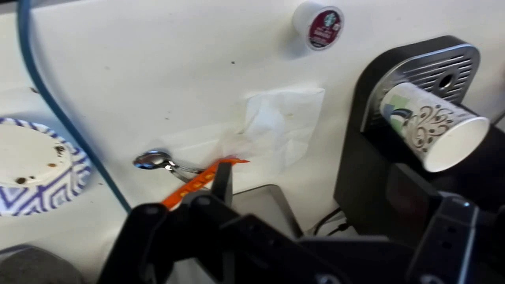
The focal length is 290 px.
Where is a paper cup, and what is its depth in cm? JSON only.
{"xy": [442, 131], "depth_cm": 34.5}
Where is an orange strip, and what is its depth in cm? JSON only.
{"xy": [204, 178], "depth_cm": 45.7}
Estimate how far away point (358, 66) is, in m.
0.431
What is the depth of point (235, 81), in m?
0.380
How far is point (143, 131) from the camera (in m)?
0.381
